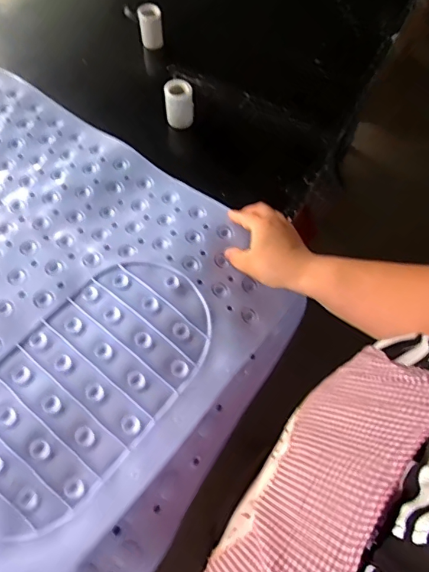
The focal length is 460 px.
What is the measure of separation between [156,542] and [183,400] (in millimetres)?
148

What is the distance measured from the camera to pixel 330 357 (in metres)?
1.173

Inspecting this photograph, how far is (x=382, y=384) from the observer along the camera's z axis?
323 millimetres

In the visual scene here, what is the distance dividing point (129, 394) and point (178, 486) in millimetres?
117

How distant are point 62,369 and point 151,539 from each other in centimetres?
20.4

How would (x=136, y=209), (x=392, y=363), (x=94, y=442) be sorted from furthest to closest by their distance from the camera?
(x=136, y=209) > (x=94, y=442) > (x=392, y=363)

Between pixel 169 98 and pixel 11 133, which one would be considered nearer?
pixel 11 133

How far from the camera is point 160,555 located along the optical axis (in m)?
0.486

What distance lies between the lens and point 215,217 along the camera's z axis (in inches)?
25.25

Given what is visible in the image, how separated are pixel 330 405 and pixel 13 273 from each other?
41.4 centimetres

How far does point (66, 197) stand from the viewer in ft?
2.112

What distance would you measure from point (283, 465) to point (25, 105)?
2.310 feet

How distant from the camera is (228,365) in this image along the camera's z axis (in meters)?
0.541

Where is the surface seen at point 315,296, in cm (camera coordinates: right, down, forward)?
(11.7, 1.2, 53.0)

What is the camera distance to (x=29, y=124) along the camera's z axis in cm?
72.6

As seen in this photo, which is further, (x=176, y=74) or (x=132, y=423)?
(x=176, y=74)

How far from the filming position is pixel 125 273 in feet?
1.861

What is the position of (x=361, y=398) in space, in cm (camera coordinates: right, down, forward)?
(10.5, 8.0, 32.7)

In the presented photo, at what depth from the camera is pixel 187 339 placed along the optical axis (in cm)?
54.1

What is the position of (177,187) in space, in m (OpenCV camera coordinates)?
(-0.055, -0.147, 0.678)

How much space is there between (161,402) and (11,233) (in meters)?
0.304

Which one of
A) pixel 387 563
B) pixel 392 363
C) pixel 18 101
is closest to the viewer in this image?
pixel 387 563

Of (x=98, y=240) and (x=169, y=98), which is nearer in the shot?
(x=98, y=240)
